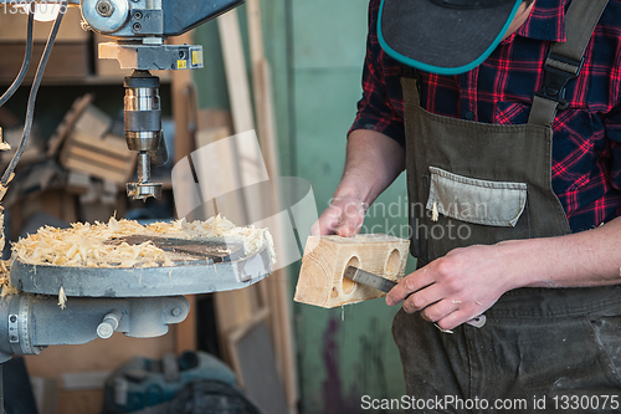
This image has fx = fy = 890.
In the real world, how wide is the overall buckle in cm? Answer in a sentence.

I'd say 3.9 centimeters.

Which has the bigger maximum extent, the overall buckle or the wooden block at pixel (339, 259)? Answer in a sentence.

The wooden block comes out bigger.

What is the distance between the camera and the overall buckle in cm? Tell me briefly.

112.7 centimeters from the camera.

